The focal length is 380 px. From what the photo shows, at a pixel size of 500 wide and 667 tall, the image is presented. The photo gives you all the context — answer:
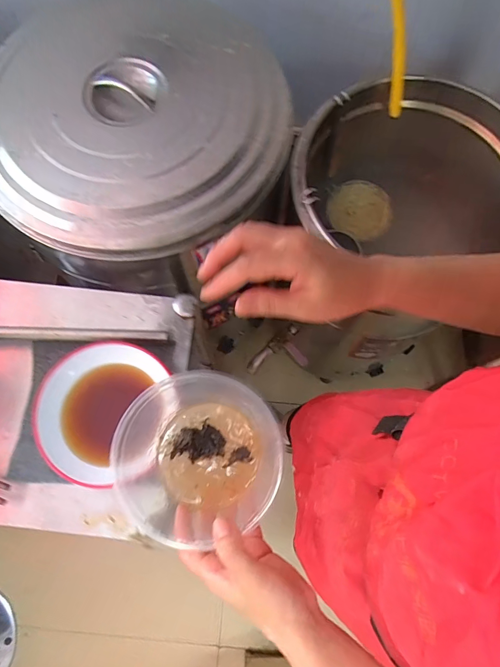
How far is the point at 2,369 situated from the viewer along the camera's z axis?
1.944 ft

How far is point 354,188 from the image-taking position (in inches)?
36.29

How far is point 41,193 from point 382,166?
69.9cm

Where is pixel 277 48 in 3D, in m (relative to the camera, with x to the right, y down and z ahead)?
(0.075, -0.749, 1.094)

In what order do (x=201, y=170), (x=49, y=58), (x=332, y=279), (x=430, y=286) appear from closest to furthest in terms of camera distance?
(x=332, y=279)
(x=430, y=286)
(x=201, y=170)
(x=49, y=58)

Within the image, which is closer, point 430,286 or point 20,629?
point 430,286

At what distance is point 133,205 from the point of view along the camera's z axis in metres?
0.59

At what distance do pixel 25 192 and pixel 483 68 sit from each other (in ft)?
3.70

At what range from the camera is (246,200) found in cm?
61.1

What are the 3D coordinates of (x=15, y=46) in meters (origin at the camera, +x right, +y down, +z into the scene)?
(-0.388, -0.470, 0.678)

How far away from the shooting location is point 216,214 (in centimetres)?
59.7

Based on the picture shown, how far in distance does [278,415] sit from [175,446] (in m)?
0.97

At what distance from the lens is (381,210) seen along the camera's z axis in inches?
36.62

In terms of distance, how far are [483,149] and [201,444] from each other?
0.84 meters

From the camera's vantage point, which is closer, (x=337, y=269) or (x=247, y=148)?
(x=337, y=269)

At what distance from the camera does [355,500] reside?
16.34 inches

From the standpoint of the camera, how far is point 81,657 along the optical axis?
1.07 metres

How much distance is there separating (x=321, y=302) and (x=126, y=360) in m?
0.34

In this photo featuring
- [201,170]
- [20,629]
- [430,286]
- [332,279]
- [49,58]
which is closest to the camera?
[332,279]

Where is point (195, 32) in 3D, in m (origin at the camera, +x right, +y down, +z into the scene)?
(-0.090, -0.497, 0.688)

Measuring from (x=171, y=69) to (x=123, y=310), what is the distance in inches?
15.50

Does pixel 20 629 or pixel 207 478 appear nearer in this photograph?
pixel 207 478

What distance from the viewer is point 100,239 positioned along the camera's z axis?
1.901ft
